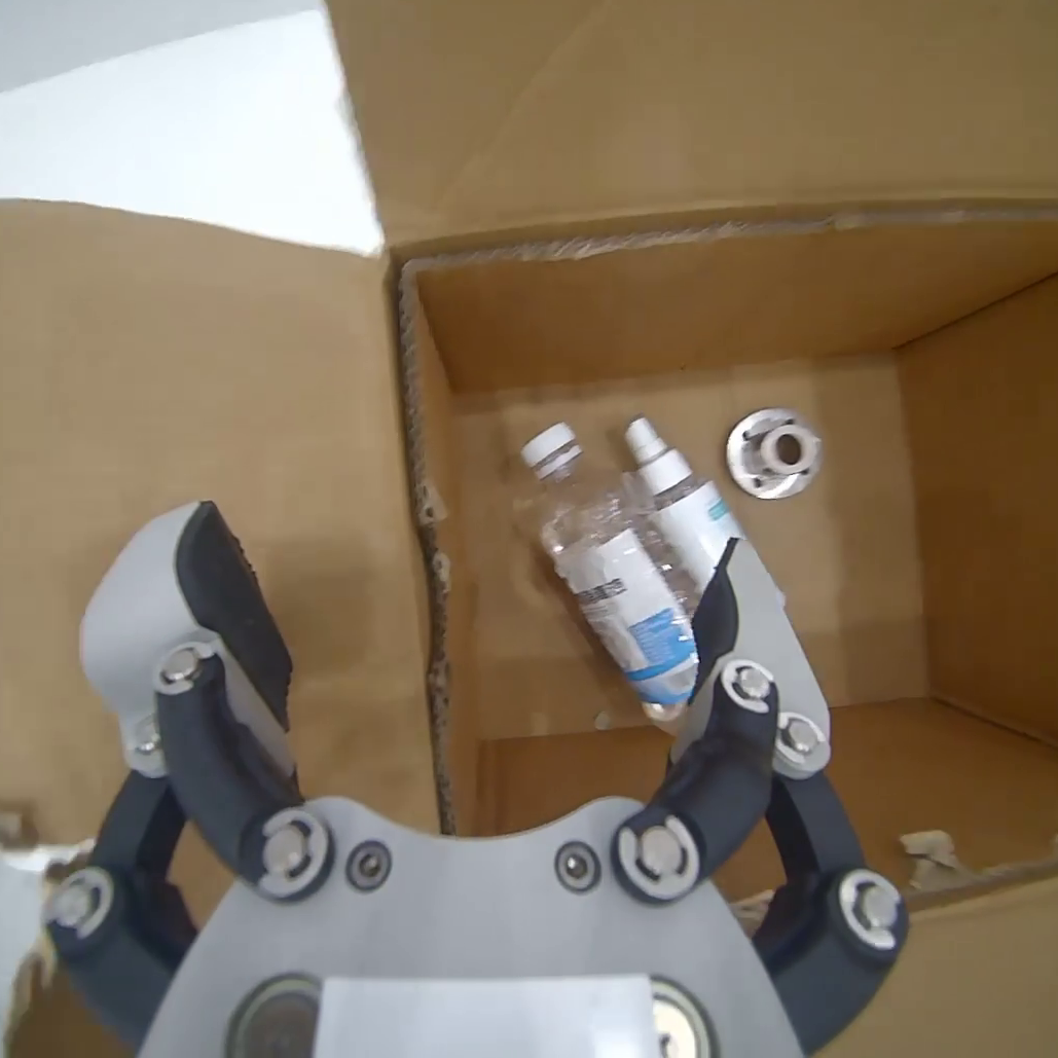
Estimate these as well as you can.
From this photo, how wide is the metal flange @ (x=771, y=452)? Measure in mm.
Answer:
59mm.
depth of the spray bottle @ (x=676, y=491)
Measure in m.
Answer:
0.282m.
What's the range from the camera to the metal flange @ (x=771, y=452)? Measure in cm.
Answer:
29.5cm.
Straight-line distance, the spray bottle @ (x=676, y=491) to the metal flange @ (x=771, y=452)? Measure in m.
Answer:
0.070m.
